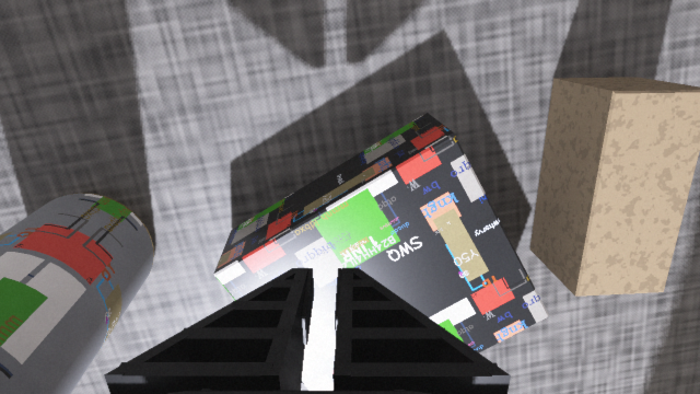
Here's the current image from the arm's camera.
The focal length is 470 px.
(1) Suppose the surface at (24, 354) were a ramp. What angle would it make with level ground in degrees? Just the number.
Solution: 90
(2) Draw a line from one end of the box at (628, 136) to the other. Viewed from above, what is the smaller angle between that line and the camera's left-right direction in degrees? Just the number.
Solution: 90
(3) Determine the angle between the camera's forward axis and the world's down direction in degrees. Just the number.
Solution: 20
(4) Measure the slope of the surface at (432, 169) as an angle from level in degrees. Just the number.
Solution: 0
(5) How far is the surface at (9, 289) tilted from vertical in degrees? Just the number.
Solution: 0
